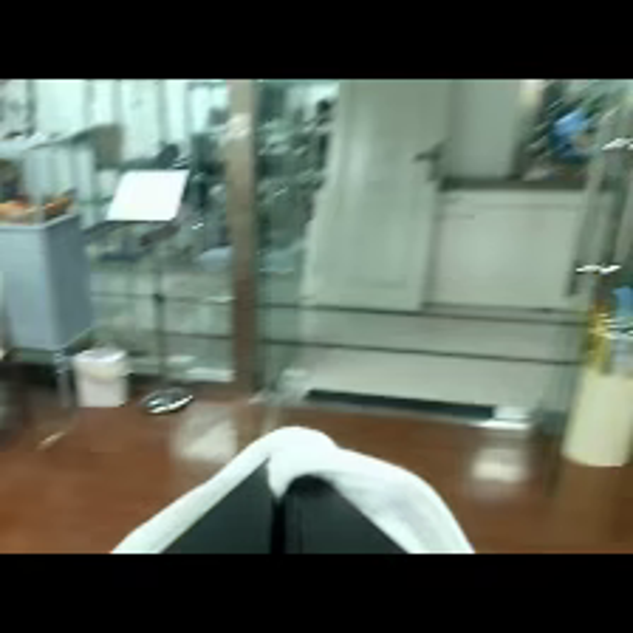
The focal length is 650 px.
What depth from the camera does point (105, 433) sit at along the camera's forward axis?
152.0cm

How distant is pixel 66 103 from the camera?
1.573 m

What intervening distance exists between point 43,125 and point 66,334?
0.519 m

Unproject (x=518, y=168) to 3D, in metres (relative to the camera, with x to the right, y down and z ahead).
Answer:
(0.613, -0.463, 1.632)

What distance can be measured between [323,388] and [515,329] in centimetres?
56.5

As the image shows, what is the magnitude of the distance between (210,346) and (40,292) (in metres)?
0.451

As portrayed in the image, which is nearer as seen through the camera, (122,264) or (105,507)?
(105,507)

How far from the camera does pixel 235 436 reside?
1506 mm

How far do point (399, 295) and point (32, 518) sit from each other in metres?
1.100

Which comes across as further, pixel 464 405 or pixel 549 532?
pixel 464 405

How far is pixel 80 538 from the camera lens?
117.7 cm

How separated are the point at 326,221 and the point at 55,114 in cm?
73.0

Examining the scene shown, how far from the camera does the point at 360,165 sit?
5.510ft

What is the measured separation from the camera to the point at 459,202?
5.547 ft

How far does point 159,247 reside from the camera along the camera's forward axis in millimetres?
1672

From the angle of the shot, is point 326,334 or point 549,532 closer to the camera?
point 549,532

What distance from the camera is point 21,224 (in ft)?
5.072

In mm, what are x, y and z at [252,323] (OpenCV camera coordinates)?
(-57, -75, 1693)

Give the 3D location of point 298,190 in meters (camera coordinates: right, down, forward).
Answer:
(0.062, -0.425, 1.704)

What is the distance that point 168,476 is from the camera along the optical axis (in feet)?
4.463

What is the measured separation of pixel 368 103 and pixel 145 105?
1.801 ft
